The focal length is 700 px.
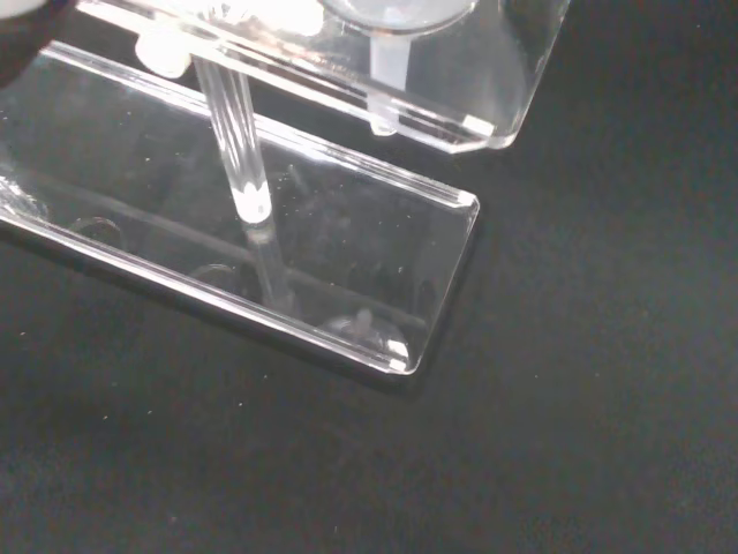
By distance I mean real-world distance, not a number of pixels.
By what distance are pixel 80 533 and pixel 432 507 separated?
5.61 inches

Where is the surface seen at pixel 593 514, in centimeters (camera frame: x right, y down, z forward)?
(9.2, 9.8, 29.5)

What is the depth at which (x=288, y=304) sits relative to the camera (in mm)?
323

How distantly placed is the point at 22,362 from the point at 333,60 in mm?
225

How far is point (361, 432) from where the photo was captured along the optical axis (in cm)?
30.4

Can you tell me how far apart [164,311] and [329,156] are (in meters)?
0.110

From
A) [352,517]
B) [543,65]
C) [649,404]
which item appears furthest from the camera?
[649,404]

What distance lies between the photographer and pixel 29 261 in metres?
0.329

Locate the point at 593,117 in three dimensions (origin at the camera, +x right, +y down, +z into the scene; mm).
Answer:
(115, -84, 368)

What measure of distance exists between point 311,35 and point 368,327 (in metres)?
0.176

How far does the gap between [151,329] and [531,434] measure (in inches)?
6.85

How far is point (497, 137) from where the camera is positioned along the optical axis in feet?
0.507

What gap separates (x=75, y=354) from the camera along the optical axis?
0.312m

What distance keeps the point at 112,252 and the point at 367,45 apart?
21.1 cm

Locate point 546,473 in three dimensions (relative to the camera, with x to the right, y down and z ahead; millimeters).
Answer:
(73, 83, 300)

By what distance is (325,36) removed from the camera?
0.163m

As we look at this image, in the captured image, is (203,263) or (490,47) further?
(203,263)

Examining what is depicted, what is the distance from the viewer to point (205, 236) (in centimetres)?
33.4

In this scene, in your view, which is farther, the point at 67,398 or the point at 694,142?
the point at 694,142

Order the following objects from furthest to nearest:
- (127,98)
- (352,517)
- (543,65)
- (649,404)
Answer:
(127,98) → (649,404) → (352,517) → (543,65)

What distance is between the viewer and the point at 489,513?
294 mm

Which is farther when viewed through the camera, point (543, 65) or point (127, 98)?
point (127, 98)

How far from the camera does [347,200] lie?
34.3cm
